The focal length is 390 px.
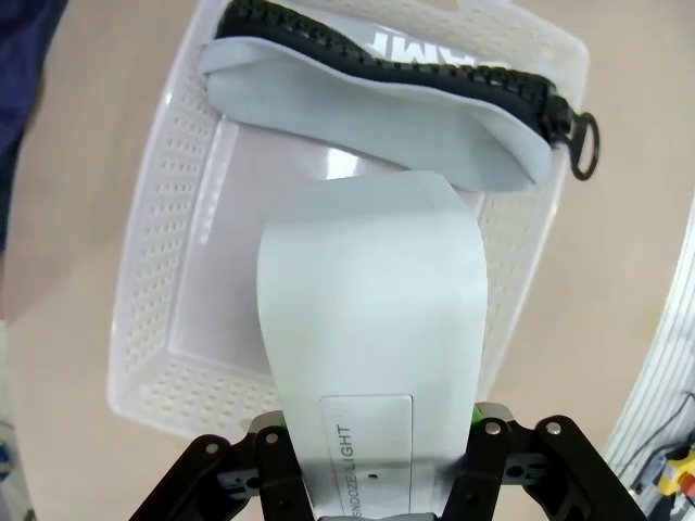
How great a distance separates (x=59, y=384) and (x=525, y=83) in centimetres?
39.8

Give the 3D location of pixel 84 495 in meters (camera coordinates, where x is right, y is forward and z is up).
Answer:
(-0.265, 0.285, -0.231)

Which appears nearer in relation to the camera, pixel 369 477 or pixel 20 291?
pixel 369 477

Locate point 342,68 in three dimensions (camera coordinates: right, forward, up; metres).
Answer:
(-0.002, 0.158, 0.086)

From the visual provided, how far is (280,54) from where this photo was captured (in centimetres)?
16.0

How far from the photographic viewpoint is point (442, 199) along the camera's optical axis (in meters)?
0.08

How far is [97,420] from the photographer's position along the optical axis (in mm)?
273

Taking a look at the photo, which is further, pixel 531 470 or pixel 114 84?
pixel 114 84

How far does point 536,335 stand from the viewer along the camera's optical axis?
11.42 inches

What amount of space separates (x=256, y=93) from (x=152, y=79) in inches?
4.45

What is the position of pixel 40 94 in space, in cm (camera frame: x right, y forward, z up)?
(-24.9, 22.8, 13.9)

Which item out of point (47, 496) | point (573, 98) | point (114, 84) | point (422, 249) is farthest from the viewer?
point (47, 496)

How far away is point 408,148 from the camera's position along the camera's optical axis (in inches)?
8.28

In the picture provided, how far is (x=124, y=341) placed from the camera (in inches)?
7.63

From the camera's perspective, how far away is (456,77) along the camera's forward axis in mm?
155

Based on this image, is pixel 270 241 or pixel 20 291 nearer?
pixel 270 241

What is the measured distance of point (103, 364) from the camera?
0.873ft

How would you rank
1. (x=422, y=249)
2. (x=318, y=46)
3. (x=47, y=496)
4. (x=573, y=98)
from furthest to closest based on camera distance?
(x=47, y=496), (x=573, y=98), (x=318, y=46), (x=422, y=249)

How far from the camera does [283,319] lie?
0.08 meters

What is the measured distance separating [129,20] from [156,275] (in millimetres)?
199

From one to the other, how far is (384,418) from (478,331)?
0.095 feet

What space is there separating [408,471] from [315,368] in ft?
0.14

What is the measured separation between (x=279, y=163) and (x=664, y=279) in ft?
1.19
